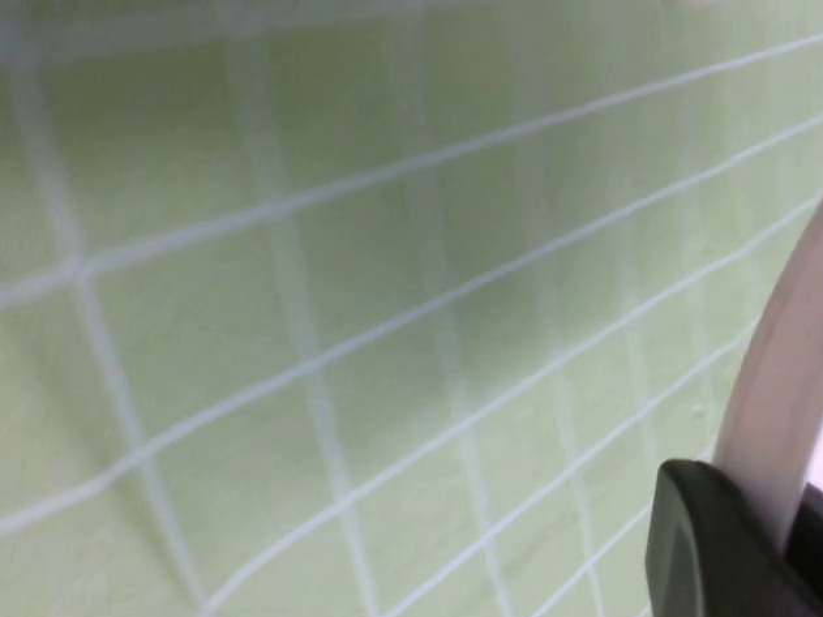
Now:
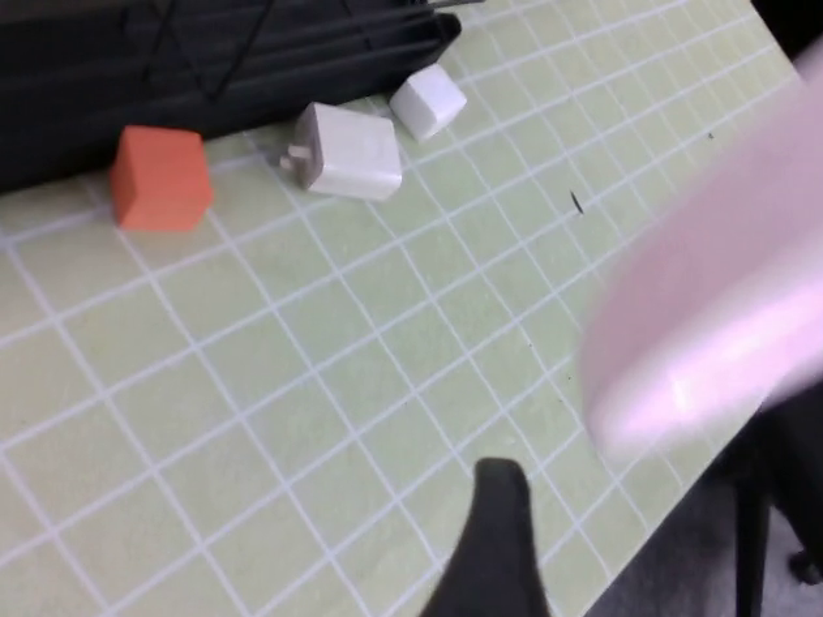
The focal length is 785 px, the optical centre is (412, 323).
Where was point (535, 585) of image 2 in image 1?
on the gripper
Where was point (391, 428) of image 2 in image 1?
[565, 362]
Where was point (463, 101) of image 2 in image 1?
out of view
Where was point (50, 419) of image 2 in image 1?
[137, 249]
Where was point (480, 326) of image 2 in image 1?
[682, 240]
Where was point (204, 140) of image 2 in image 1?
out of view
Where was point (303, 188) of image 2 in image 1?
out of view
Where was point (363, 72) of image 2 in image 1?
out of view
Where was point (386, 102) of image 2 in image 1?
out of view
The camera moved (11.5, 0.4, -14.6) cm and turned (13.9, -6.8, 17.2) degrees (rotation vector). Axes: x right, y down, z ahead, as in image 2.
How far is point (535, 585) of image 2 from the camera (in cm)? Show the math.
Same point in image 1: it moves with the camera, so can't triangulate
Depth by eye: about 8.0 cm
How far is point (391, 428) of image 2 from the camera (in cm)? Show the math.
Same point in image 1: (565, 362)
Lens distortion: small
With the camera's turn undone = (565, 362) rotated by (-13.9, 6.8, -17.2) degrees = (706, 495)
Disparity in x = 706 - 391 = 315 px
Pixels from centre = 706 - 412 = 294 px
Depth = (focal length * move right - pixels from centre * move ahead) / disparity = (785 * 11.5 - 294 * (-14.6)) / 315 = (9027.5 - (-4292.4)) / 315 = 13319.9 / 315 = 42.3 cm
